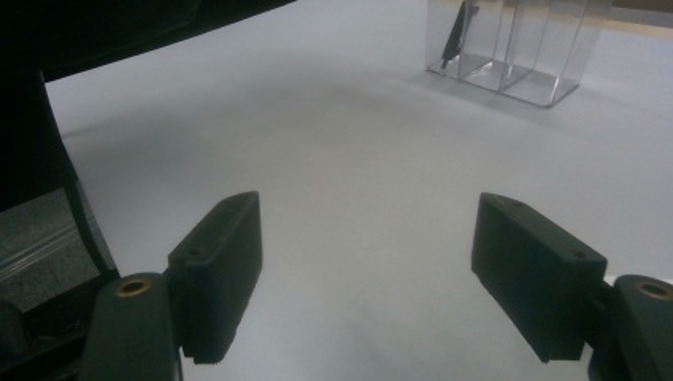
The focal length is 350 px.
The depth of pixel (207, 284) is 6.7 cm.
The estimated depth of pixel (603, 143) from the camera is 23.9 cm.
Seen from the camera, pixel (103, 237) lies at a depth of 22.9 cm.
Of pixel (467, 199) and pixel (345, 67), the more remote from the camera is pixel (345, 67).
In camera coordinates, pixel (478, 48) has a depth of 29.1 cm.
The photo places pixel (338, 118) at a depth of 30.2 cm.
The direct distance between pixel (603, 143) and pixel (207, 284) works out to 27.8 cm.
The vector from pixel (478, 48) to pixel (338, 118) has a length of 13.2 cm.
